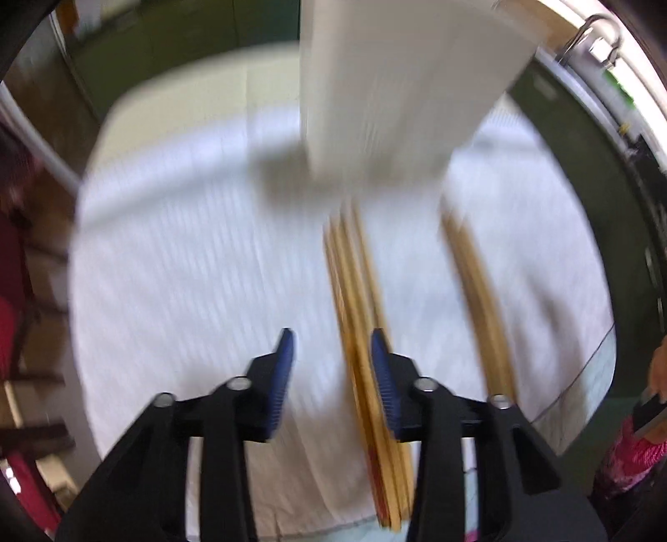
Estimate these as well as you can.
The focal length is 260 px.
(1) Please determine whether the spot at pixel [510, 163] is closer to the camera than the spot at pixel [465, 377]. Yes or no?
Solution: No
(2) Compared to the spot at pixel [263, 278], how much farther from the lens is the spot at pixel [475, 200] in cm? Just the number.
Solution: 3.7
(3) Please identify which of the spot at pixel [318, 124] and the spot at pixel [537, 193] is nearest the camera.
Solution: spot at pixel [318, 124]
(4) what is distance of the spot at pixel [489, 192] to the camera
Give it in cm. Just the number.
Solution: 20.5
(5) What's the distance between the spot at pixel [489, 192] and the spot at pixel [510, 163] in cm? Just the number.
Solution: 7.7
